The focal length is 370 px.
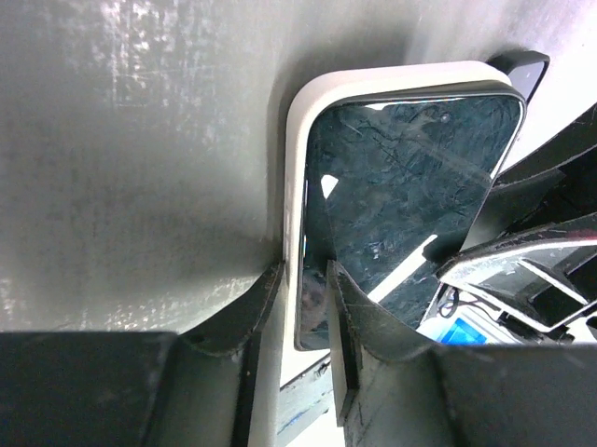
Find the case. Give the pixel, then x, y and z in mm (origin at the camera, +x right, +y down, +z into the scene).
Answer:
(294, 140), at (-3, -25, 106)

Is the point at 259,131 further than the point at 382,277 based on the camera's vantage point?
No

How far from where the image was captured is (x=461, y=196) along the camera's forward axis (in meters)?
0.145

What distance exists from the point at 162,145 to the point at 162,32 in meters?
0.024

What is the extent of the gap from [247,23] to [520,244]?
13.5 centimetres

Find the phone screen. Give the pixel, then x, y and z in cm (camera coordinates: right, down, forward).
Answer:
(410, 196), at (4.0, -1.0, 13.6)

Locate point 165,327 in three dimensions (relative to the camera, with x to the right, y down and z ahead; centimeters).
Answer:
(-4.6, 3.5, 12.1)

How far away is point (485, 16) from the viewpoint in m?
0.158

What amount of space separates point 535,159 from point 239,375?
0.609ft

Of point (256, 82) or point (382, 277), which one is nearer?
point (256, 82)

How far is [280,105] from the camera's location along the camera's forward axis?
10.2cm

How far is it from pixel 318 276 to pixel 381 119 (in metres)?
0.067

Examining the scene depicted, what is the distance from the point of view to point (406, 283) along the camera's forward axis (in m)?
0.172

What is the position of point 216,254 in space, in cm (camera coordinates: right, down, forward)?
(-2.8, 1.0, 11.9)

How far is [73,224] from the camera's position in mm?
79

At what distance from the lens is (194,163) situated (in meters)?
0.093

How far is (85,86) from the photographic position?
6.6cm

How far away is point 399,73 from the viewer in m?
0.111

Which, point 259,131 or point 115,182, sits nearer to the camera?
point 115,182
